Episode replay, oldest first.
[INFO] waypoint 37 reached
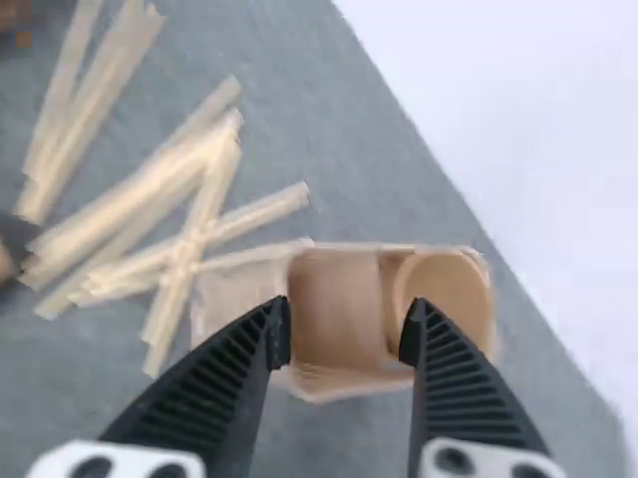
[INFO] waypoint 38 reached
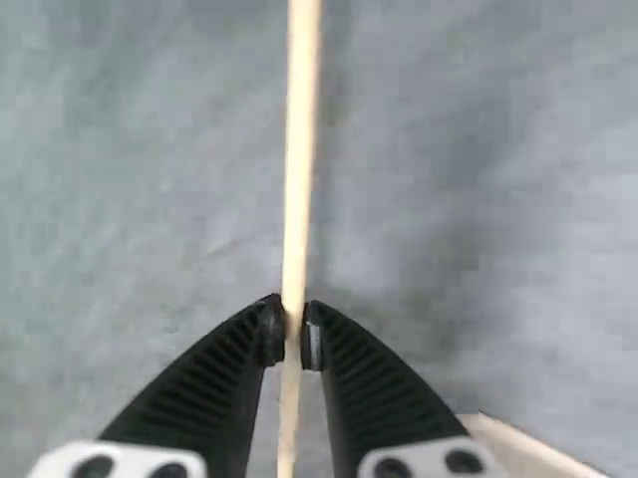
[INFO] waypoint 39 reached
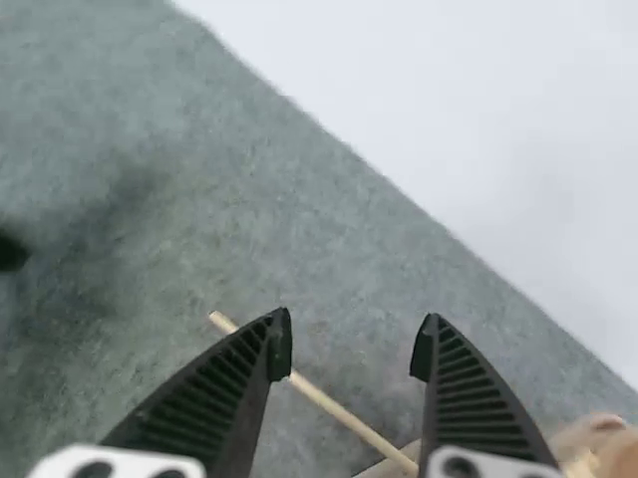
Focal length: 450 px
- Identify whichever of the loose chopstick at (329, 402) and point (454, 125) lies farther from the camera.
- point (454, 125)
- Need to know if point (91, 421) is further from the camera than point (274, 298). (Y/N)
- N
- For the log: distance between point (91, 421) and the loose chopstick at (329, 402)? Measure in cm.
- about 15.1cm
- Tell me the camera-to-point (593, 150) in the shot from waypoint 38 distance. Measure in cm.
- about 13.4cm
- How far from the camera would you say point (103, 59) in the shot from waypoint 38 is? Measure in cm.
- about 10.8cm
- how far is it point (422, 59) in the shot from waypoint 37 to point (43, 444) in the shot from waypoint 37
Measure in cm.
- about 44.5cm
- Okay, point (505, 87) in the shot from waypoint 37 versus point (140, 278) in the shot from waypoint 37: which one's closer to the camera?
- point (140, 278) in the shot from waypoint 37
